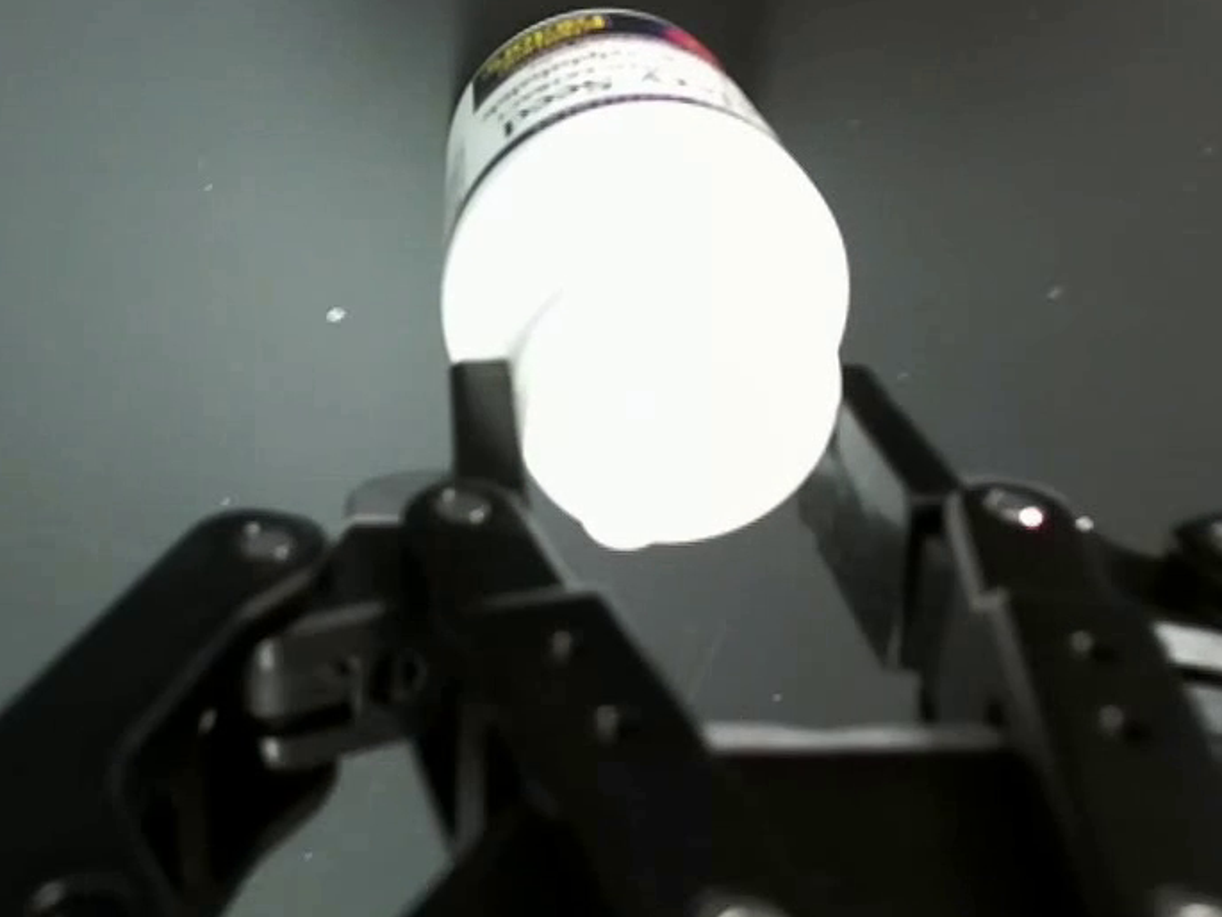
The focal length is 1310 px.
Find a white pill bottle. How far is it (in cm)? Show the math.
Pixel: (637, 213)
Opposite edges: (441, 280), (848, 280)
Apparent size = 848 - 441 = 407 px
True size ~ 5.2 cm
Distance from the camera = focal length * true size / apparent size = 1310 * 5.2 / 407 = 16.7 cm
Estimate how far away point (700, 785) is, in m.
0.08
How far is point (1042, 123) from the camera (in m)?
0.25
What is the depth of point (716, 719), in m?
0.31
